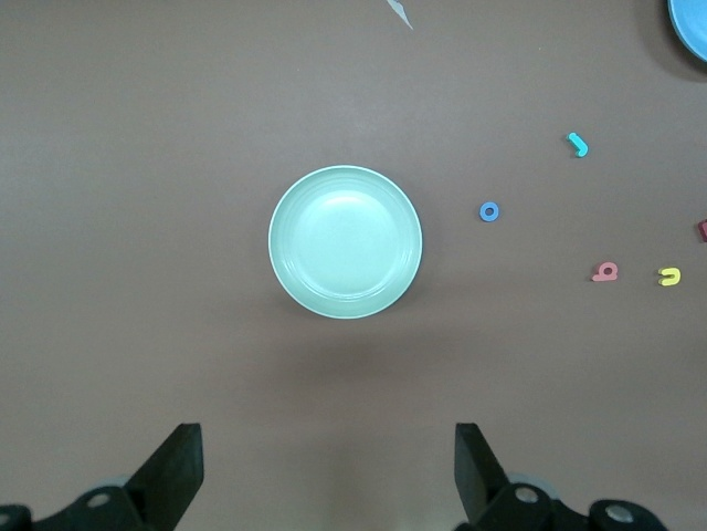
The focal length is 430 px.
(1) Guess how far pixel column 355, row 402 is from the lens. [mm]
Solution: 613 mm.
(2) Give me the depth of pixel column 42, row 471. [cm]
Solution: 64.6 cm.
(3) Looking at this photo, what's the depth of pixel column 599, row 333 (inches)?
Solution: 23.1 in.
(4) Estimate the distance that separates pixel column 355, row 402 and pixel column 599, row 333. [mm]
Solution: 353 mm.
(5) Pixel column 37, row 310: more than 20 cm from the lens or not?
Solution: Yes.
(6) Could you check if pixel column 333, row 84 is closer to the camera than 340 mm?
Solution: No.
